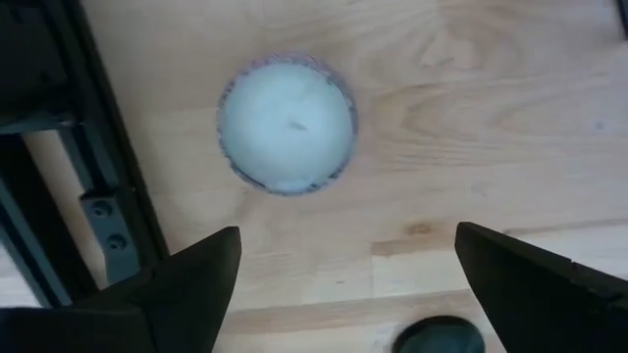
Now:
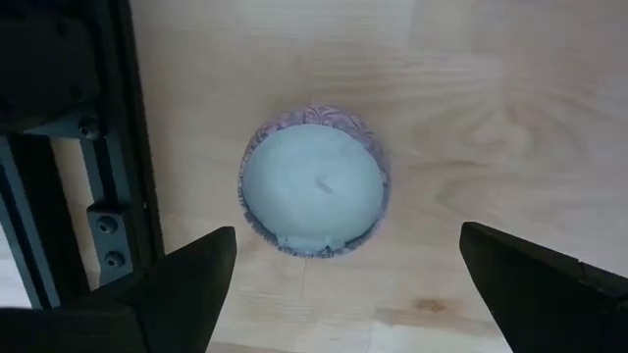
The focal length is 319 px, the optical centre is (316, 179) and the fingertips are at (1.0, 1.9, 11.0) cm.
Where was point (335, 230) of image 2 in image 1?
[317, 167]
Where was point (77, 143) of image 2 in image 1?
[54, 135]
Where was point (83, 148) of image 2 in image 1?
[63, 138]
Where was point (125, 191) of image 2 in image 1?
[112, 175]
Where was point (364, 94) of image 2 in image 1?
[318, 36]
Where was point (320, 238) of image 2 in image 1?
[305, 177]
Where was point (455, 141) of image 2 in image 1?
[409, 67]
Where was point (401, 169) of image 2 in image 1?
[366, 101]
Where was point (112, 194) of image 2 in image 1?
[100, 180]
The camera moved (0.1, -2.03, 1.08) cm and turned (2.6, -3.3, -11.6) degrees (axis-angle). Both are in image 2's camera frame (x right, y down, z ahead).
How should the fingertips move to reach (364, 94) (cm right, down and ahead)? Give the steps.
In image 1: (318, 36)
Lens distortion: small
With the camera's turn undone = (318, 36) rotated by (-2.6, 3.3, 11.6) degrees = (363, 57)
Shift in y = 57 - 94 = -37 px
Pixels from centre = 57 - 179 = -122 px
Depth = (focal length × move down - pixels from centre × move ahead) / shift = (319 × (-2.03) - (-122) × 1.08) / (-37) = (-647.57 - (-131.76)) / (-37) = -515.81 / (-37) = 13.9 cm
Right of the camera = (x - centre x) × depth / focal length = (364 - 316) × 13.9 / 319 = 2.1 cm
Down from the camera = (y - centre y) × depth / focal length = (94 - 179) × 13.9 / 319 = -3.7 cm
From the fingertips = (right, down, depth) - fingertips = (2.1, -3.7, 13.9) - (1.0, 1.9, 11.0) = (1.1, -5.6, 2.9) cm
Between the fingers? no
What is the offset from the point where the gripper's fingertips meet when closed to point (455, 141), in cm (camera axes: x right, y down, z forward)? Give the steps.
In image 1: (409, 67)
Lens distortion: small
With the camera's turn undone = (409, 67) rotated by (-2.6, 3.3, 11.6) degrees = (447, 104)
Shift in y = 104 - 141 = -37 px
Pixels from centre = 104 - 179 = -75 px
Depth = (focal length × move down - pixels from centre × move ahead) / shift = (319 × (-2.03) - (-75) × 1.08) / (-37) = (-647.57 - (-81)) / (-37) = -566.57 / (-37) = 15.3 cm
Right of the camera = (x - centre x) × depth / focal length = (455 - 316) × 15.3 / 319 = 6.7 cm
Down from the camera = (y - centre y) × depth / focal length = (141 - 179) × 15.3 / 319 = -1.8 cm
From the fingertips = (right, down, depth) - fingertips = (6.7, -1.8, 15.3) - (1.0, 1.9, 11.0) = (5.7, -3.7, 4.3) cm
Between the fingers? no
